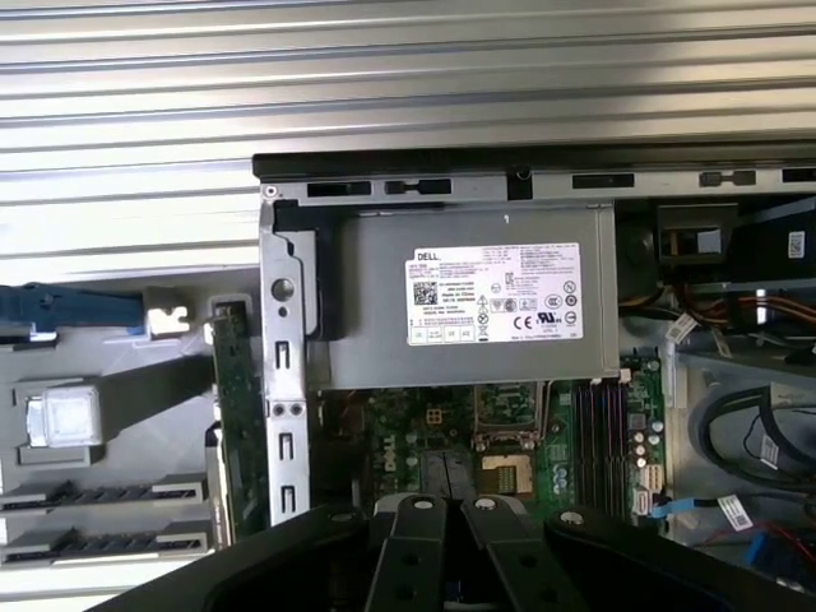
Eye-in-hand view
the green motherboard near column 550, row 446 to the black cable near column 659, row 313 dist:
0.125m
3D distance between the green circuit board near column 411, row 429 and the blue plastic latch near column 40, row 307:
0.234m
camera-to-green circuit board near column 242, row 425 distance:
0.325m
